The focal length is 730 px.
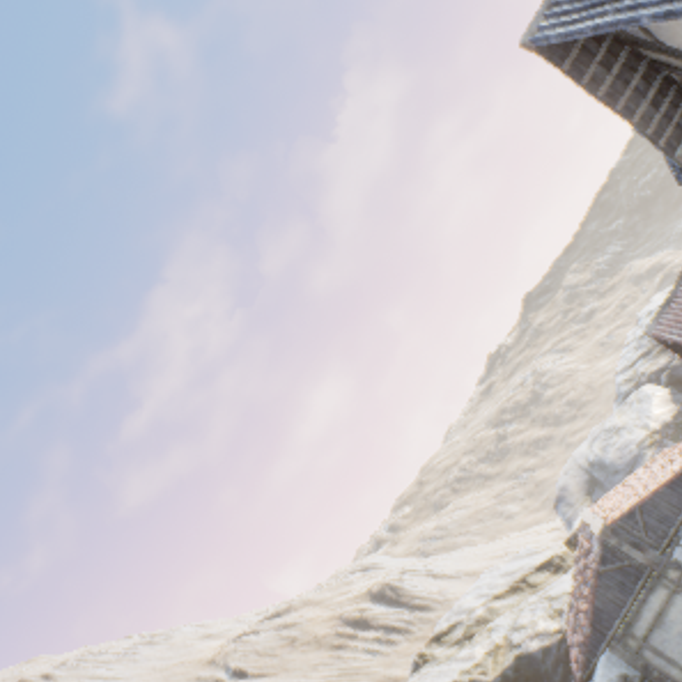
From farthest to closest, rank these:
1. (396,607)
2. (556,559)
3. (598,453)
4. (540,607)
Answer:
(396,607)
(598,453)
(556,559)
(540,607)

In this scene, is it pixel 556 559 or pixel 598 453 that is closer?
pixel 556 559

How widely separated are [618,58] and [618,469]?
32656 millimetres

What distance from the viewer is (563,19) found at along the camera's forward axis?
12493mm

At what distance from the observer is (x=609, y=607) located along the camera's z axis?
71.8ft

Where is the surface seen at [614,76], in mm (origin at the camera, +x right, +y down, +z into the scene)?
(4719, -4795, 13679)

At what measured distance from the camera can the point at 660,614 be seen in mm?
21591

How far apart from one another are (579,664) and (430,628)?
41.5 m

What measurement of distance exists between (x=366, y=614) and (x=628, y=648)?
154ft

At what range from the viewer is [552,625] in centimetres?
3320

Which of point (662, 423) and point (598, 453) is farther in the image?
point (598, 453)

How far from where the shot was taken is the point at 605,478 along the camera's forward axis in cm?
4371

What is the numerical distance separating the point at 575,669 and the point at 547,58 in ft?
56.7

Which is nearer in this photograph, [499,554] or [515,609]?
[515,609]

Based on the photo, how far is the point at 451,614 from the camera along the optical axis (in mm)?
38699

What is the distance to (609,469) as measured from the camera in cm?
4340

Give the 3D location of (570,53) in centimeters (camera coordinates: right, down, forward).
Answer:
(388, -510, 1326)

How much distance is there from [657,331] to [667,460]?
6.01 metres

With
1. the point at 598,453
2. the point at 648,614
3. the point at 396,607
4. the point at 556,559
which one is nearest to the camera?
the point at 648,614

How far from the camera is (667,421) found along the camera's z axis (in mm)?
42469

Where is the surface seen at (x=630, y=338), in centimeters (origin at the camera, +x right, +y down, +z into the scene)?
(1949, -60, 5550)

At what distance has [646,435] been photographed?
42.1m

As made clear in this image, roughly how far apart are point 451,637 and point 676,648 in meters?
17.4
